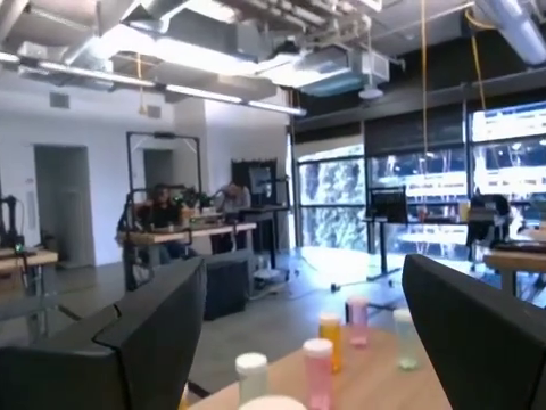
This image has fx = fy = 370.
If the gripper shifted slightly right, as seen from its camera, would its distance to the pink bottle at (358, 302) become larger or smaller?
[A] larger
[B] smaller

[B] smaller

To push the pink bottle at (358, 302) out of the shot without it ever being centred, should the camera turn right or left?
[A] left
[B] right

[A] left

